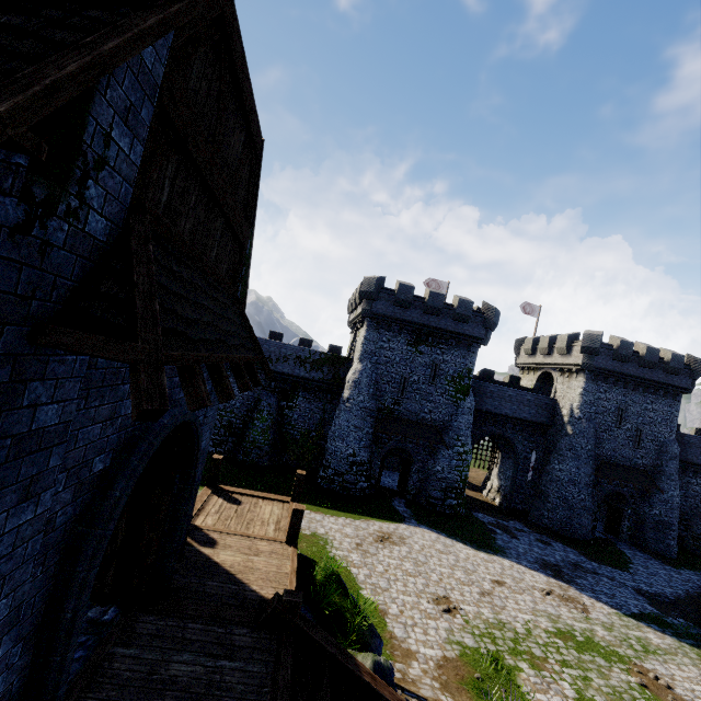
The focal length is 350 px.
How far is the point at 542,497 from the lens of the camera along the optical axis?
31.4 meters

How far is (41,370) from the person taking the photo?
2475mm

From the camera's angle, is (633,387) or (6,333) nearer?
(6,333)

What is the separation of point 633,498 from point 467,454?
53.2 feet

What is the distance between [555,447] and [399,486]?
15123mm

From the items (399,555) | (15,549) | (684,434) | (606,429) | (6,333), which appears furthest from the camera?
(684,434)

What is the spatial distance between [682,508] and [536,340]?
20.4m

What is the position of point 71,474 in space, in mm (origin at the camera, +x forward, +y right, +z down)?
(3197, -2543, 1134)

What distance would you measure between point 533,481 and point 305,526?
2446cm

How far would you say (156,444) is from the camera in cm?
436

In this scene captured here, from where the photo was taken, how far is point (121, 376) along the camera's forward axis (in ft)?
12.0

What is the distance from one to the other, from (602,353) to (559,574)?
1875cm

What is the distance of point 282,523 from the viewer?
431 inches

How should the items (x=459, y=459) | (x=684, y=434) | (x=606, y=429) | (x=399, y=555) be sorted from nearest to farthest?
(x=399, y=555) < (x=459, y=459) < (x=606, y=429) < (x=684, y=434)

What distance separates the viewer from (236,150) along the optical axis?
575 centimetres

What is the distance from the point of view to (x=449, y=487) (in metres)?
28.2

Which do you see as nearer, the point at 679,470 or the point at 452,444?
the point at 452,444

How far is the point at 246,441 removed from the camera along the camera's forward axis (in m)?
28.5

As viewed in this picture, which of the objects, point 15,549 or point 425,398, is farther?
point 425,398

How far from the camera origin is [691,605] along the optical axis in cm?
2125

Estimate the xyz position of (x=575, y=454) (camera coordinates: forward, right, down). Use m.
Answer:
(30.00, 19.27, 8.86)

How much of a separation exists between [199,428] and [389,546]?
16.8 meters

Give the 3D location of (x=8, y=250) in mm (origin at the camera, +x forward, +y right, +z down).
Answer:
(2062, -2014, -590)
